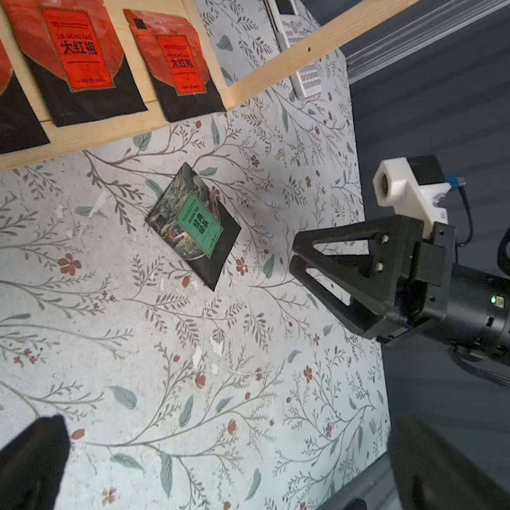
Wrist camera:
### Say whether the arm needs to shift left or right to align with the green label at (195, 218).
That's left.

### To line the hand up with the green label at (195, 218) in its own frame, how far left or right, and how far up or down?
Shift 0.026m left and 0.039m down.

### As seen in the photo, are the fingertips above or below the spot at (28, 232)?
The fingertips appear below the spot at (28, 232) in the photo.

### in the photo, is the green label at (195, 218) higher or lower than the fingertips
In the photo, the green label at (195, 218) appears higher than the fingertips.

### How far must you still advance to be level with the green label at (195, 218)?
Close to 0.226m.

